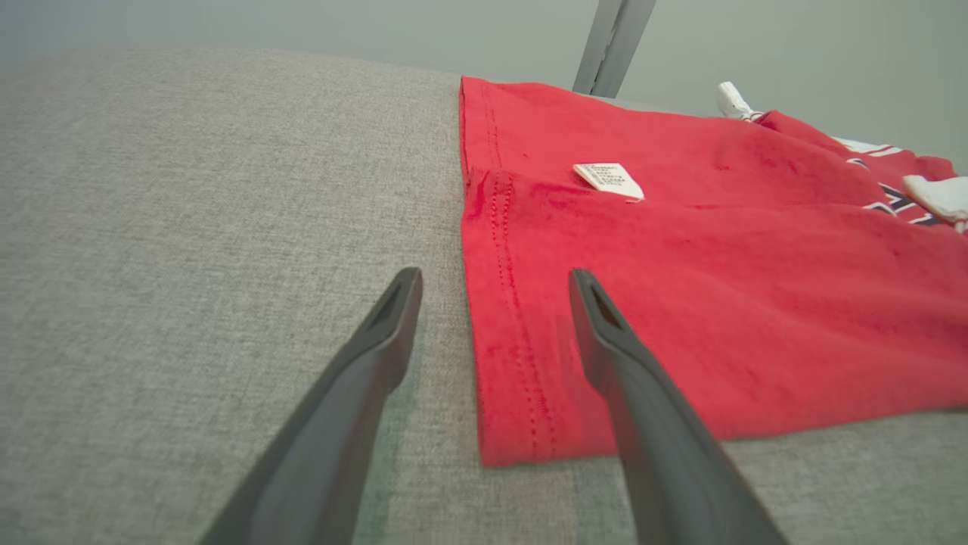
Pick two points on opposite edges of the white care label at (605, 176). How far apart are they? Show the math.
True span ~ 3.0 cm
Edges: (574, 169), (637, 183)
Span in pixels = sqrt((637 - 574)**2 + (183 - 169)**2) = 65 px
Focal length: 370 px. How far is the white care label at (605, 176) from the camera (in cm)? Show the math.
Depth = focal length * true span / span in pixels = 370 * 3.0 / 65 = 17.1 cm
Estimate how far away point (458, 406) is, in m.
0.104
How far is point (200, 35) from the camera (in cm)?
47.3
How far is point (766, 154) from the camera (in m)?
0.212
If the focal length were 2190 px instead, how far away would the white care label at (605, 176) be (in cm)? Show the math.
Depth = focal length * true span / span in pixels = 2190 * 3.0 / 65 = 101.1 cm
